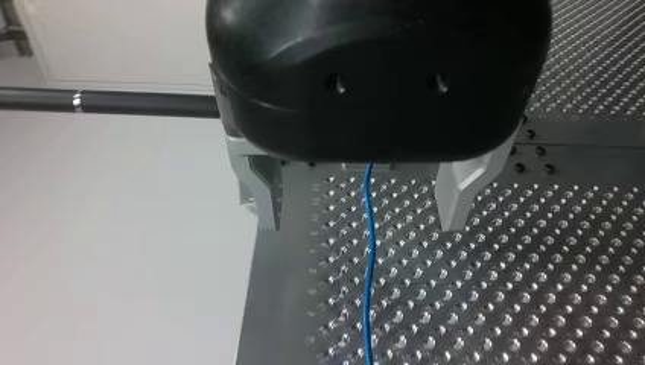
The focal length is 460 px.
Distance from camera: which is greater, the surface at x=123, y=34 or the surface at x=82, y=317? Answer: surface at x=123, y=34
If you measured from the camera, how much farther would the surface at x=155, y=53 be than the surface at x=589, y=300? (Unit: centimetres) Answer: 129.5
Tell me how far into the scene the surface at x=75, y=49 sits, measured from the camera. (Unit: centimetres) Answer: 162.4
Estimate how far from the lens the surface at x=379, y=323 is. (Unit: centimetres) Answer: 33.6
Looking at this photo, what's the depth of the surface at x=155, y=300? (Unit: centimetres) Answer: 35.6
